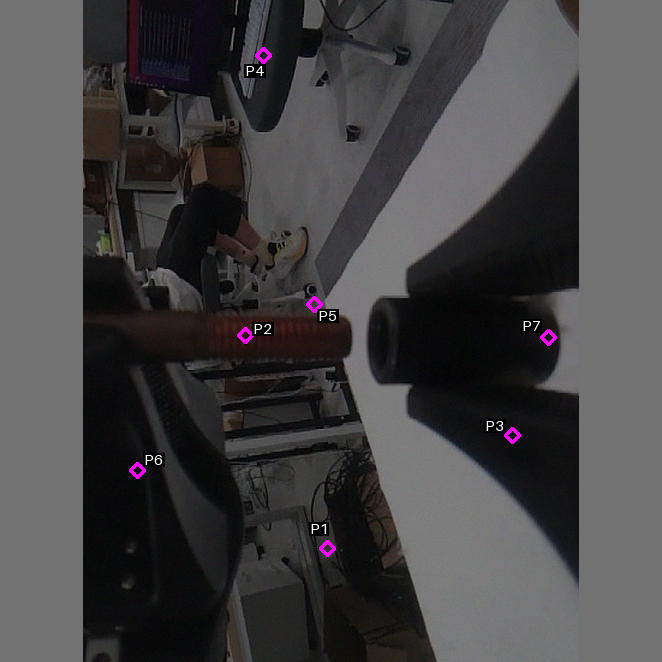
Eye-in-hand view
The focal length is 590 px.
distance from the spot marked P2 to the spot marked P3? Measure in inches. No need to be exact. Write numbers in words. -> two inches
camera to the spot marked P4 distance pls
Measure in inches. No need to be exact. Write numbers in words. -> seventy-two inches
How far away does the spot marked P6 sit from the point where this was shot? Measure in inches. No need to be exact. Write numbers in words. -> five inches
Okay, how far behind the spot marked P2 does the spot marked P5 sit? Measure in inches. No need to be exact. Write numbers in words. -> one hundred one inches
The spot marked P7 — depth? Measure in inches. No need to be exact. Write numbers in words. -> four inches
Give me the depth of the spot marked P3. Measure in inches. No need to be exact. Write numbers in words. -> three inches
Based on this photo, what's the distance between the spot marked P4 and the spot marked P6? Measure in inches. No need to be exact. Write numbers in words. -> seventy-six inches
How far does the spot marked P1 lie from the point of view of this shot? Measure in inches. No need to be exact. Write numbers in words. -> one hundred seven inches
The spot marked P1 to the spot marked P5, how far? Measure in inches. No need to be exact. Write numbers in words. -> forty-four inches
